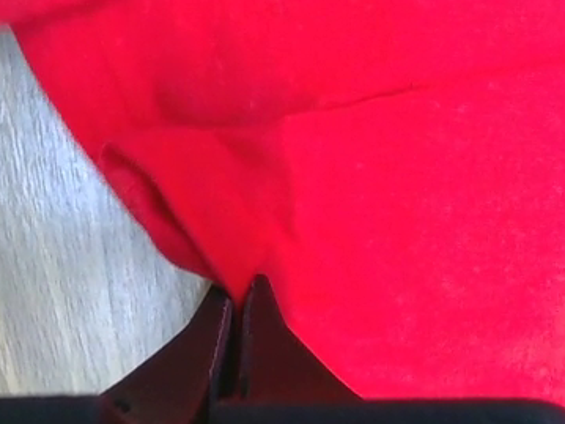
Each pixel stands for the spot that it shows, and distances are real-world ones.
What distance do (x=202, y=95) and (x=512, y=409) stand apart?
13.2 centimetres

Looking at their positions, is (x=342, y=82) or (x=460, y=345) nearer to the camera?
(x=342, y=82)

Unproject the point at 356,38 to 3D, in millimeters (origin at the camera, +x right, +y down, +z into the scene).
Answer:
(18, -43, 153)

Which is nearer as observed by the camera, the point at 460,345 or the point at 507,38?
the point at 507,38

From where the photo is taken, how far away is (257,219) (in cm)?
15.4

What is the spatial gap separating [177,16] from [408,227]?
0.263 feet

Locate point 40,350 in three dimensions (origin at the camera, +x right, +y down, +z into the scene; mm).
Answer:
(-72, 41, 182)

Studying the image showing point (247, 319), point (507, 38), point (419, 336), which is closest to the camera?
point (247, 319)

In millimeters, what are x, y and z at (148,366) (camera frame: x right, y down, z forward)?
(-20, 23, 92)

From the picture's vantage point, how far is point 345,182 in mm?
160

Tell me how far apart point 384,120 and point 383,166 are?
12mm

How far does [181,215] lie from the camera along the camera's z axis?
14.5 centimetres

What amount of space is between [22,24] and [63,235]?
57 millimetres

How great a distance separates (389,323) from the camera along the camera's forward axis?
0.17 m

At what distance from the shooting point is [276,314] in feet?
0.39

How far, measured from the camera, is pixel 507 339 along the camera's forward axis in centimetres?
17.9

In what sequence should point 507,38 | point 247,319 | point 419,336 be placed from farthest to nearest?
point 419,336 > point 507,38 > point 247,319

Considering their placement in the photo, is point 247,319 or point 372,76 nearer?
point 247,319

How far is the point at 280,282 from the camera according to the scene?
161mm

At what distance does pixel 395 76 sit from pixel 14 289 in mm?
121

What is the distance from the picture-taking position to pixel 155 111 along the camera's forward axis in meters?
0.16

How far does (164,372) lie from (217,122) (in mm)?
83

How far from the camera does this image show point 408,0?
0.15m
